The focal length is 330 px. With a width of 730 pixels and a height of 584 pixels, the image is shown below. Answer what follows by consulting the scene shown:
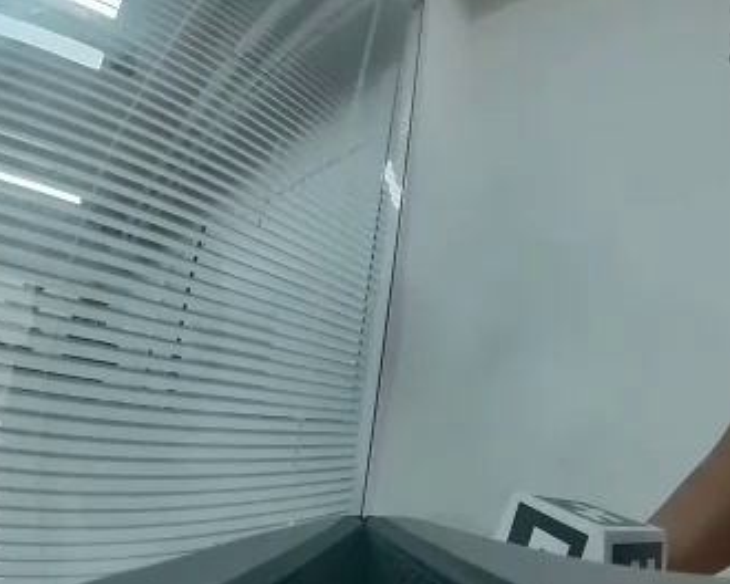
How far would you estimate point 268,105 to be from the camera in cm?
56.2

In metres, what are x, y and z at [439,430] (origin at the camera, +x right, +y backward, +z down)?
(0.151, -0.624, 0.278)

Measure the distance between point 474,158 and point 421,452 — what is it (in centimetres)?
68.0

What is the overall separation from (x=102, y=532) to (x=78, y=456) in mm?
108

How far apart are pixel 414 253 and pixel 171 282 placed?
1.651ft

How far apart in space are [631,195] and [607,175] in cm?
6.5

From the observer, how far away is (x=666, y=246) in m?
0.501

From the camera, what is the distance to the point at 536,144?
0.691 m

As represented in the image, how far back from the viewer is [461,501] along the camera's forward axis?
0.548 metres

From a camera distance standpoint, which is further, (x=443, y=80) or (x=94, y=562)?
(x=443, y=80)

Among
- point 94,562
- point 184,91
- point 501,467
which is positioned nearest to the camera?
point 94,562

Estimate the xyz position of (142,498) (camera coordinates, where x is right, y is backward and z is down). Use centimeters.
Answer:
(-30.4, -34.6, 26.4)

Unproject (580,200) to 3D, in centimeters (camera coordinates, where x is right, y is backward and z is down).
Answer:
(43.1, -60.7, -19.9)

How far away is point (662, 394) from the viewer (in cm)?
43.9

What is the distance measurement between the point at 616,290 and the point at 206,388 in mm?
709

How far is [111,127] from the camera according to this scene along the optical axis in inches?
14.90

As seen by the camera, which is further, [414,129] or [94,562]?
[414,129]

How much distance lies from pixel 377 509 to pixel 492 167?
0.812 metres

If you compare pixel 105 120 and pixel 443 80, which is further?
pixel 443 80

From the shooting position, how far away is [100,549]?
28.7 centimetres

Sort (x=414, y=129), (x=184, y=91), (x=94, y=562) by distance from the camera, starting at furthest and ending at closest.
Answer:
(x=414, y=129)
(x=184, y=91)
(x=94, y=562)

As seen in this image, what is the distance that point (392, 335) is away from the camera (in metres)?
0.715

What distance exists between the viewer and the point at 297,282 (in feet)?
1.885
